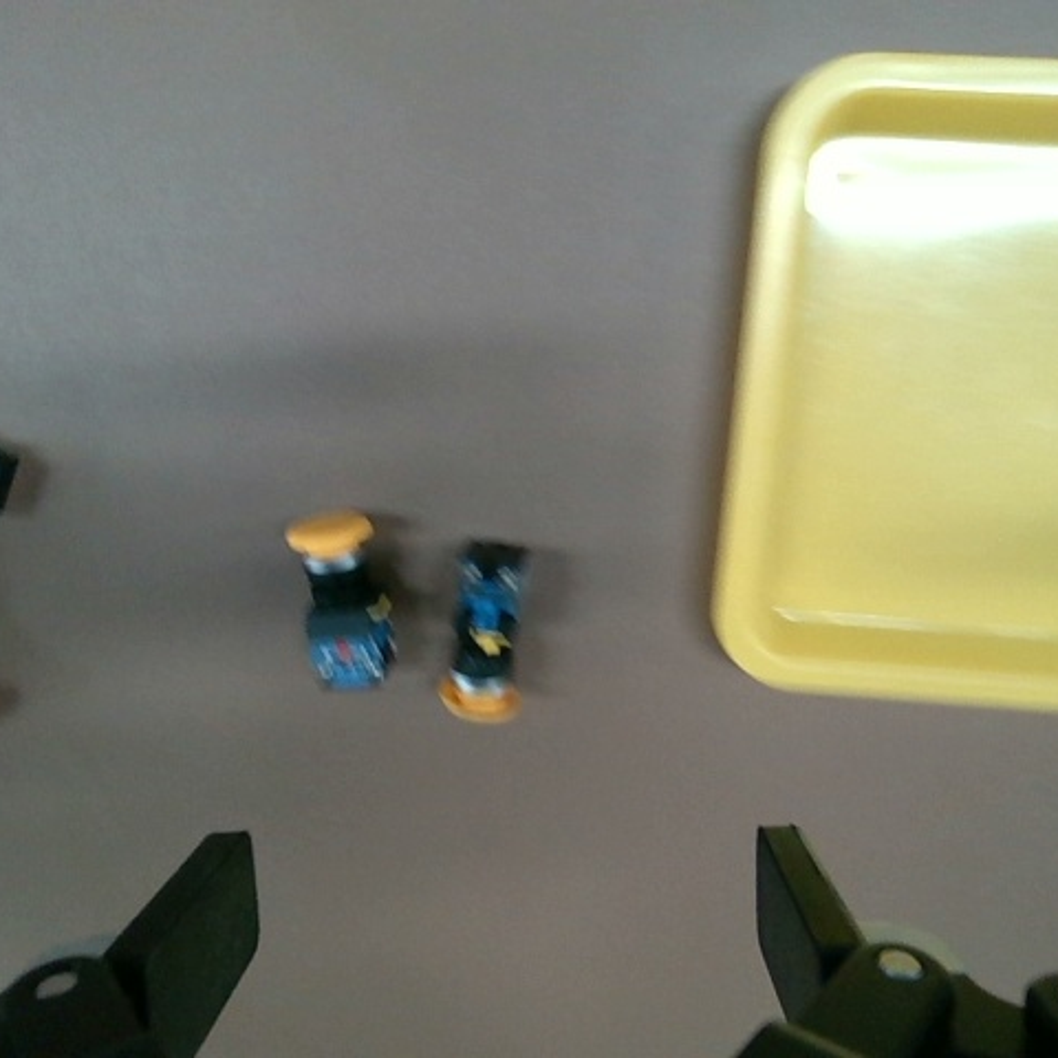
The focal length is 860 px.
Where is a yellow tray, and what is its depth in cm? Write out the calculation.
Pixel: (995, 486)
Endpoints: (986, 704), (1009, 61)
Size in the image = sqrt((1009 - 986)^2 + (704 - 61)^2) = 643 px
True size ≈ 26.7 cm
Depth = focal length * true size / size in the image = 860 * 26.7 / 643 = 35.7 cm
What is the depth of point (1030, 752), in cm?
42.3
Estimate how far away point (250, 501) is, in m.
0.420
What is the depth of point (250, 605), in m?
0.436
